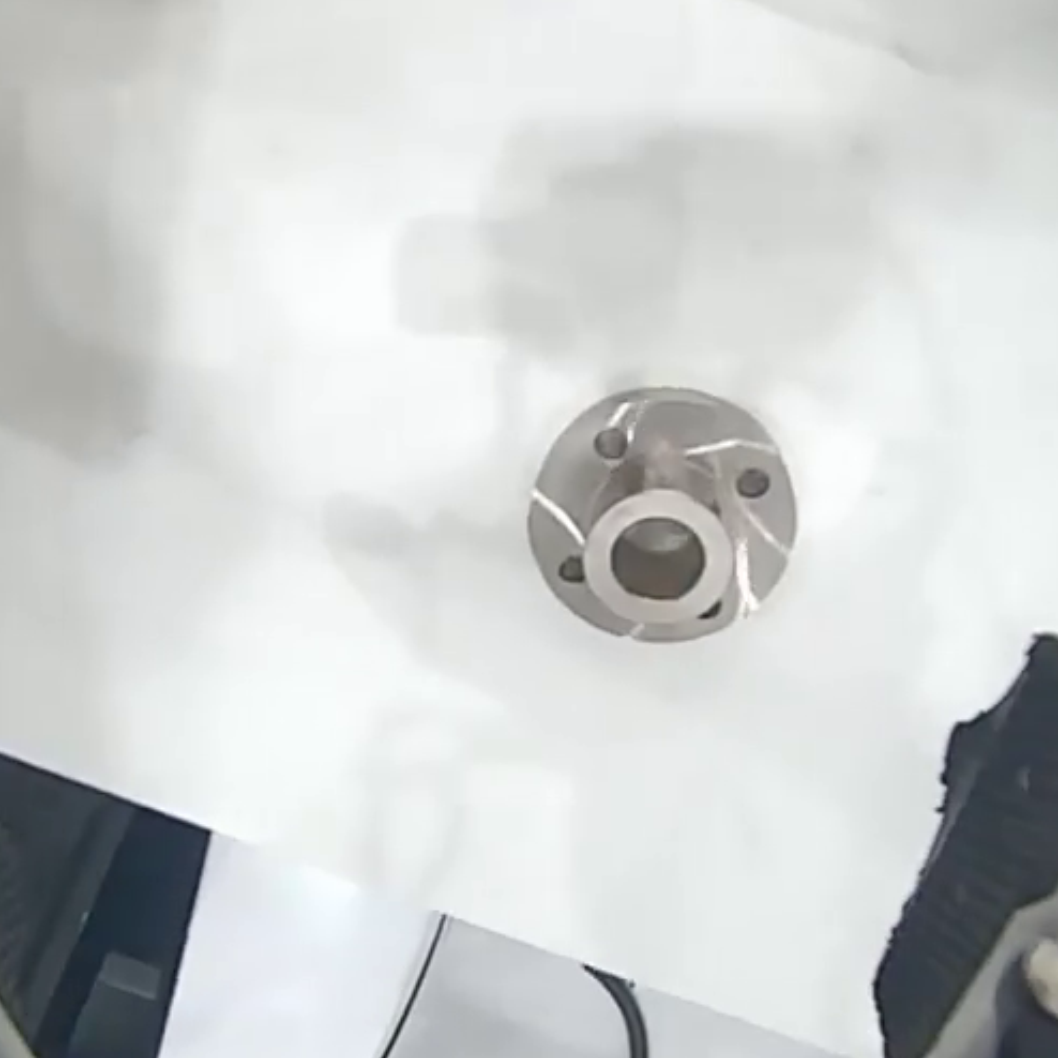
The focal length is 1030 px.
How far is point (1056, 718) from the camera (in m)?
0.096
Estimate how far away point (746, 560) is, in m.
0.210
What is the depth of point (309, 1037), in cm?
71.5
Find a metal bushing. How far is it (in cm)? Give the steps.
Pixel: (660, 519)
Edge pixels: (530, 514), (795, 514)
Apparent size = 795 − 530 = 265 px
Physical size ≈ 5.7 cm
Distance from the camera = focal length × physical size / apparent size = 1030 × 5.7 / 265 = 22.2 cm
